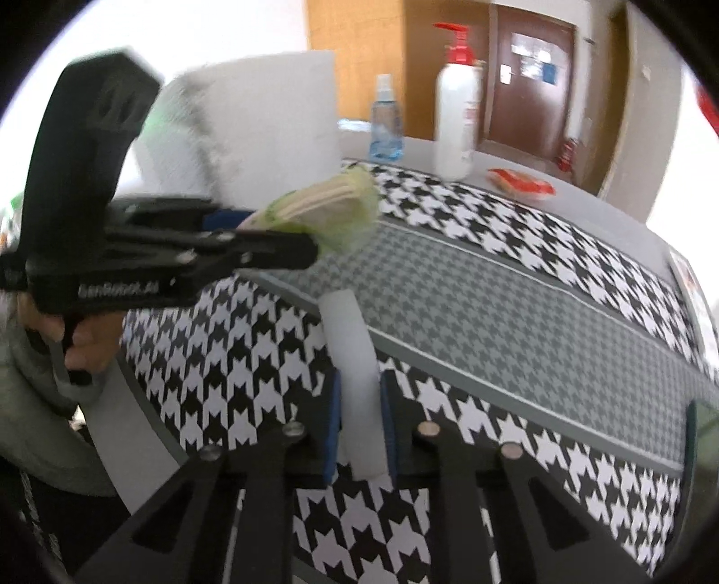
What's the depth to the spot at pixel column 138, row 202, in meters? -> 0.123 m.
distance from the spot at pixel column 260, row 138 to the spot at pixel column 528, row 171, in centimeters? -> 38.2 cm.
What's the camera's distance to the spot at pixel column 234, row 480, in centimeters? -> 6.2 cm.
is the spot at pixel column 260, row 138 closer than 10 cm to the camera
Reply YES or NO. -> NO.
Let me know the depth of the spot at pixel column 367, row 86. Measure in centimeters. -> 109.4 cm.
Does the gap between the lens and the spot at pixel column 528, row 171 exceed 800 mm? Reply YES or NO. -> NO.
